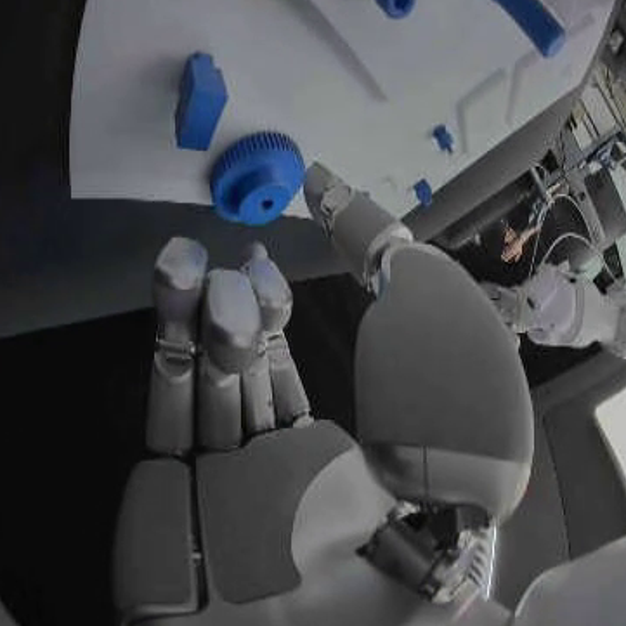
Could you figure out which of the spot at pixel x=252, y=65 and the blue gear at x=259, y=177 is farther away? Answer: The blue gear at x=259, y=177.
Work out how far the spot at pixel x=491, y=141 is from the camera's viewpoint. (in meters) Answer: About 0.212 m.
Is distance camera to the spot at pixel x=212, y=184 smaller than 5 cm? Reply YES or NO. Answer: NO.
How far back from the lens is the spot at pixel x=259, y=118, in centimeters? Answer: About 10.1 cm.
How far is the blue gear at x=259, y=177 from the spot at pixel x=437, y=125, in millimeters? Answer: About 163 mm.
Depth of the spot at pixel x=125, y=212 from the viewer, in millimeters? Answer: About 109 mm.
